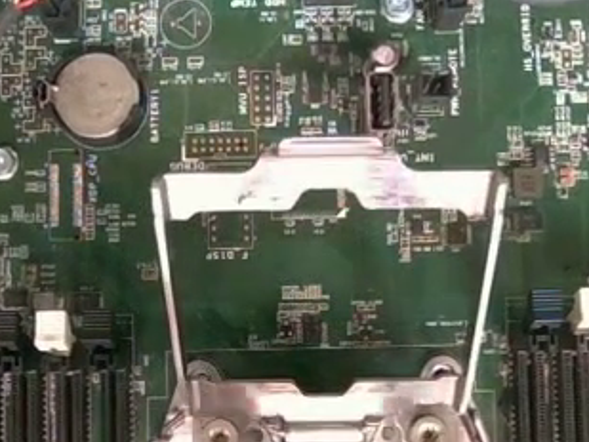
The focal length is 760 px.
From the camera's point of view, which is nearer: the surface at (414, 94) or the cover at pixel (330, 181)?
The nearer one is the cover at pixel (330, 181).
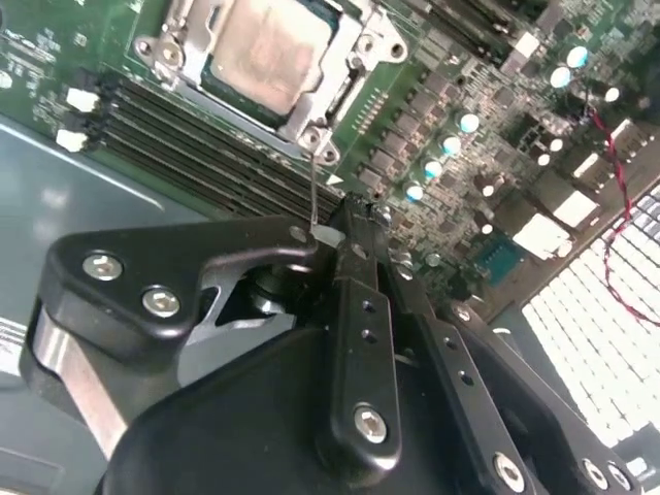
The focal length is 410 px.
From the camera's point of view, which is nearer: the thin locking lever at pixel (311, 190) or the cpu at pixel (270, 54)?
The nearer one is the cpu.
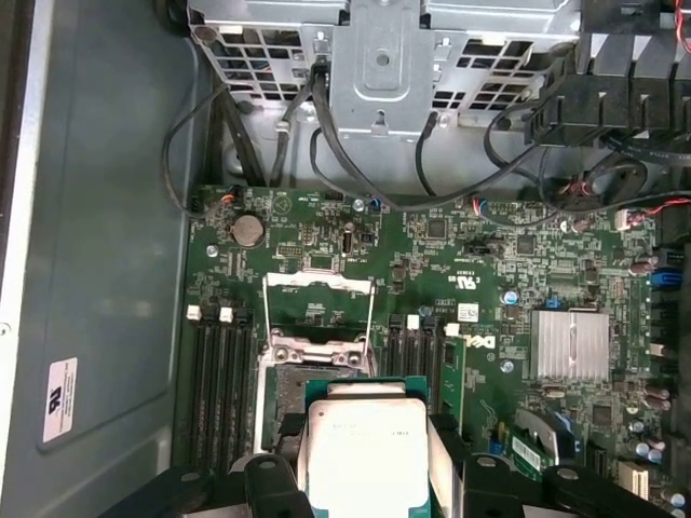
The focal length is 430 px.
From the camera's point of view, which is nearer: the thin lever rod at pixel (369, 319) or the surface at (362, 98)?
The nearer one is the surface at (362, 98).
